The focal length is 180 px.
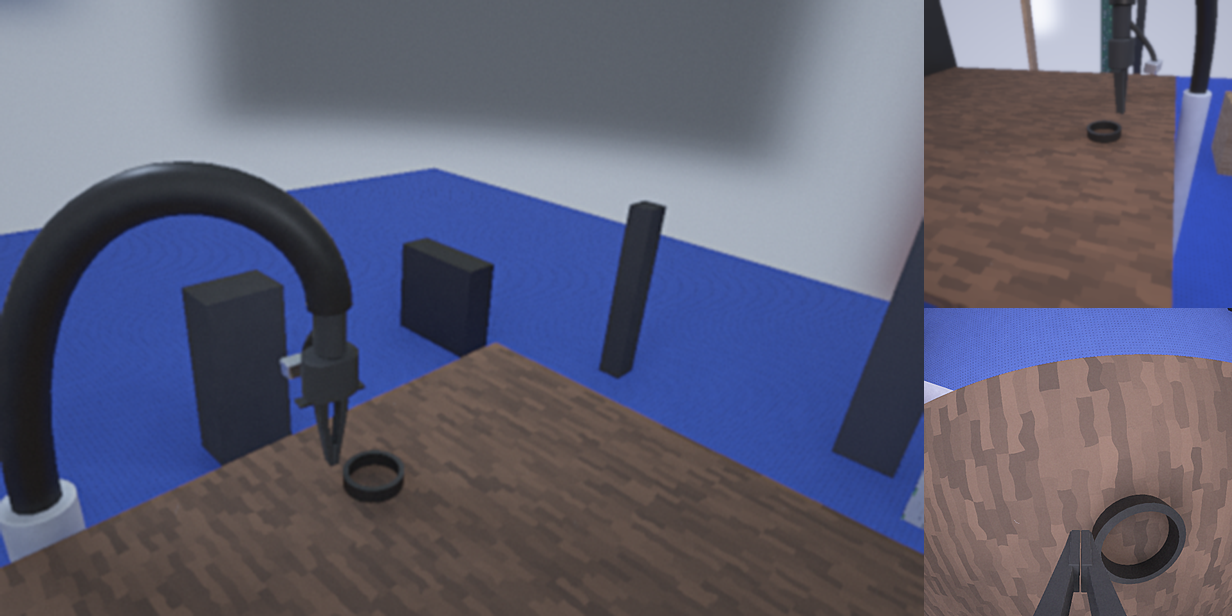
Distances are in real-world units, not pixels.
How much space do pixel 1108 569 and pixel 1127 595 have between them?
7.9 centimetres

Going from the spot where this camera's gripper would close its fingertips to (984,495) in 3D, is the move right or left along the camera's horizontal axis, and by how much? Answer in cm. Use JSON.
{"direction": "left", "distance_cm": 9.6}

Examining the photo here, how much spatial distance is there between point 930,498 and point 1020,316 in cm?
138.6

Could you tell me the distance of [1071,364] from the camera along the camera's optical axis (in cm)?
14.9

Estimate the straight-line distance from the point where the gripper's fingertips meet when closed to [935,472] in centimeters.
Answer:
17.6

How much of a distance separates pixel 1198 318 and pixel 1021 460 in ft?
5.826

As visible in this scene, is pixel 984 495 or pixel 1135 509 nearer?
pixel 1135 509

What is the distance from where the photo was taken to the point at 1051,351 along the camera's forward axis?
1.022 meters

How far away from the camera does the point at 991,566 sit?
0.581ft

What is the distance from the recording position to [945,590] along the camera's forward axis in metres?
0.189

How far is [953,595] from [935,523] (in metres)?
0.139

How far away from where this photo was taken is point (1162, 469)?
0.524ft

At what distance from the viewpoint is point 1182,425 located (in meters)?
0.154

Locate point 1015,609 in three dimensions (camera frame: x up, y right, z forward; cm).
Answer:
(-20.7, -9.0, 18.7)

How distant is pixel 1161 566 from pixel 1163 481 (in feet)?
0.292

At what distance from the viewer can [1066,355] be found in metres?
1.025

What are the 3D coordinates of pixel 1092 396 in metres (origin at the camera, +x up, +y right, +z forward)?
(0.058, 0.012, 0.153)

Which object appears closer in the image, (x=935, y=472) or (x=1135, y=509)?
(x=1135, y=509)

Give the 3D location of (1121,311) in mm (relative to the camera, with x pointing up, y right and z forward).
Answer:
(1087, 303, 968)

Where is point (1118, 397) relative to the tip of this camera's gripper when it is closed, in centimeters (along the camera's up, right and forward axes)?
(11.5, 3.4, 3.2)

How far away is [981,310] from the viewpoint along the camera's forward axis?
38.06 inches

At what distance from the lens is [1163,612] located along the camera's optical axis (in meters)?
0.187

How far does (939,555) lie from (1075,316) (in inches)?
55.12
